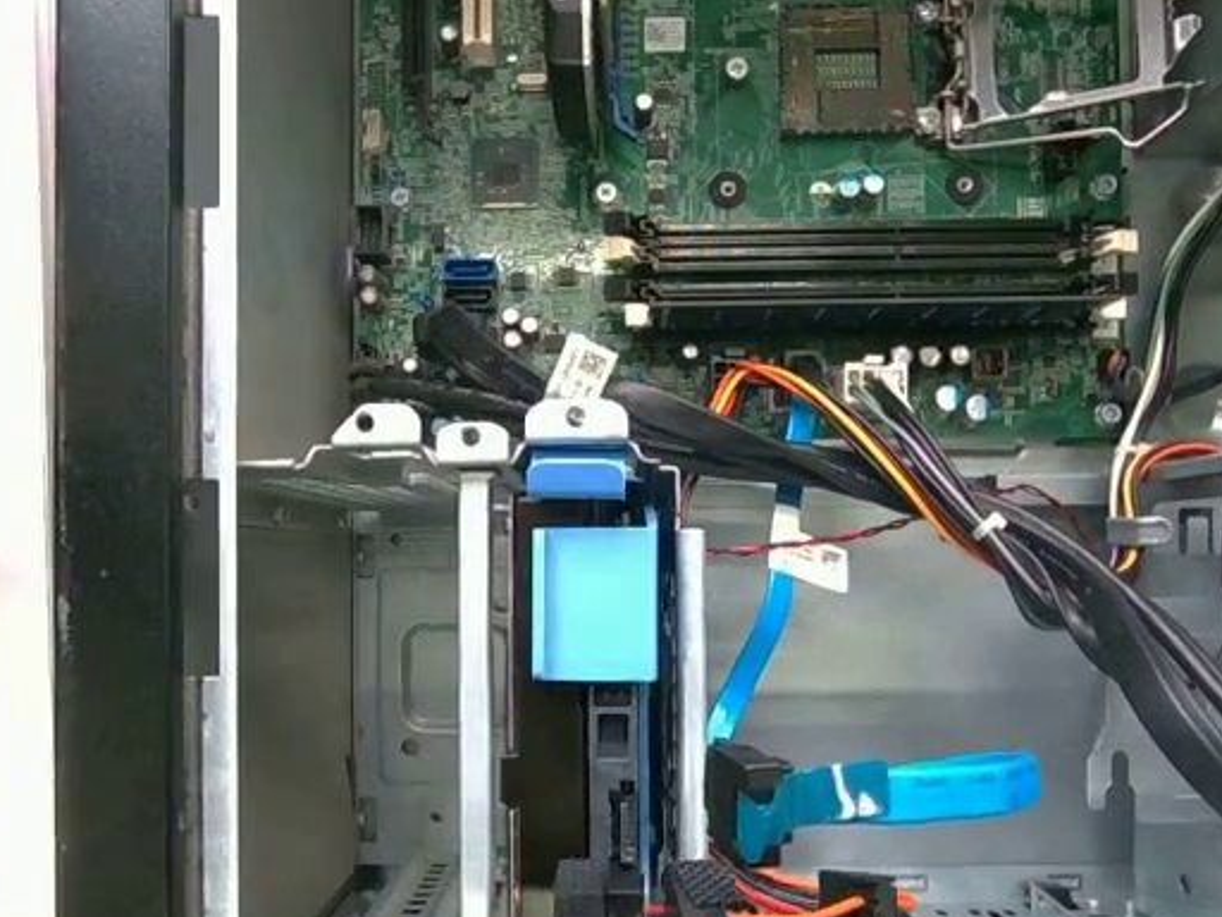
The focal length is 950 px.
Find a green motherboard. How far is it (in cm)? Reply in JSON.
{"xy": [764, 82], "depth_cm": 30.3}
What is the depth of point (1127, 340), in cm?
30.0
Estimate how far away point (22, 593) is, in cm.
32.9
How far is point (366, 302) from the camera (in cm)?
29.8
